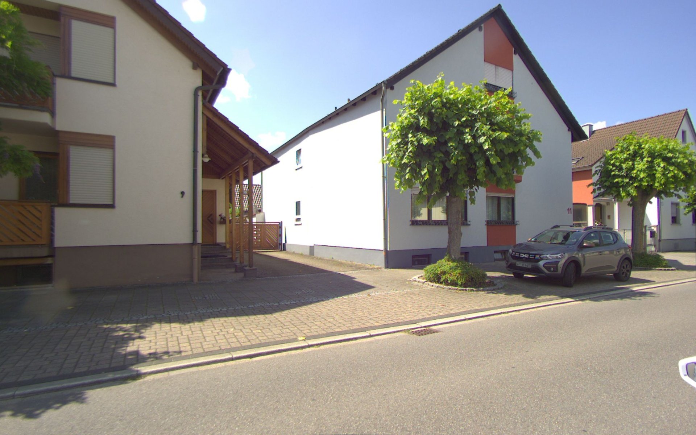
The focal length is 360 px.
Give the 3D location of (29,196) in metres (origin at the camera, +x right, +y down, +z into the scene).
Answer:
(-8.16, -0.57, 9.05)

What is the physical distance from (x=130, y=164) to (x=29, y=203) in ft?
6.76

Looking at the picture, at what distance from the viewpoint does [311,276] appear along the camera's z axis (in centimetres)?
968

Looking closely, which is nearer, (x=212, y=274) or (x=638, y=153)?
(x=212, y=274)

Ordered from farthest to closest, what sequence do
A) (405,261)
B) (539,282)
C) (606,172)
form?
(606,172) > (405,261) > (539,282)

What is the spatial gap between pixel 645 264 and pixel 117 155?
18.0 meters

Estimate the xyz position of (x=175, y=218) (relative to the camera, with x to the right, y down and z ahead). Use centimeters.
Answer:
(-448, -4, 915)

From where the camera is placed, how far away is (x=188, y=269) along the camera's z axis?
30.5 feet

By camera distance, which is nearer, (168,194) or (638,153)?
(168,194)

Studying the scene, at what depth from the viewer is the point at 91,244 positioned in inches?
324

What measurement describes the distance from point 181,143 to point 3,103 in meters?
3.38

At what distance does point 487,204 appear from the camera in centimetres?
1560

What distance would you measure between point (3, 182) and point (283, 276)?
687cm

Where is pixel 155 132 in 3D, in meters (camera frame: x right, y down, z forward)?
(-4.88, -2.10, 8.93)

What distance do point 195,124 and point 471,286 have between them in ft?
26.5

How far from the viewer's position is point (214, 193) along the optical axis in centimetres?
1425

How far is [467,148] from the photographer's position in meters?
8.92

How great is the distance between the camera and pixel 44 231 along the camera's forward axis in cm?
764

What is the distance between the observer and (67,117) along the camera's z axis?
807 cm

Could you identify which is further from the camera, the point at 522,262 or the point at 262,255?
the point at 262,255

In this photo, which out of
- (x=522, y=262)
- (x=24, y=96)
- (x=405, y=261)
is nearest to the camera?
(x=24, y=96)

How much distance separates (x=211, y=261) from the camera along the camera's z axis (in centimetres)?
1188

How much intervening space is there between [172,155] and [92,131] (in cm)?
172
